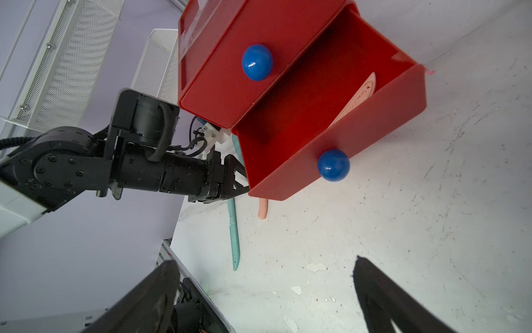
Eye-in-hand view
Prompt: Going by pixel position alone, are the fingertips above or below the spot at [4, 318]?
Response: Above.

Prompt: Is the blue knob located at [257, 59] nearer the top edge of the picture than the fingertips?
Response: Yes.

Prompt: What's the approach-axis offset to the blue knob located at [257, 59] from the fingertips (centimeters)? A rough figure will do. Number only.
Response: 13

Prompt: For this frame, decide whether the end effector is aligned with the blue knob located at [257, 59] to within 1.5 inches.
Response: No.

